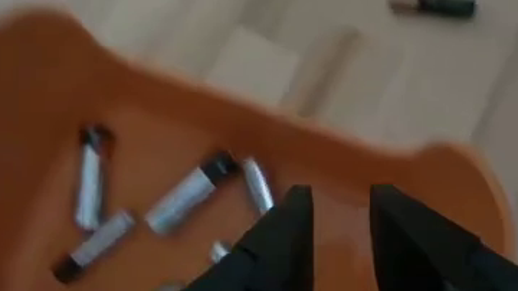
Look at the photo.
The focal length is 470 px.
the orange tray at 41,82 distance from fingertips:
15.2 centimeters
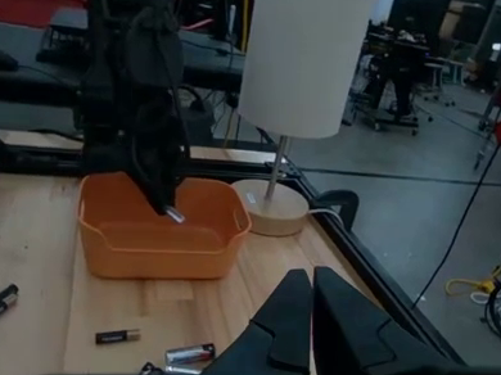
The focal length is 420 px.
the silver battery at 197,353 distance from fingertips:
33.9 centimeters
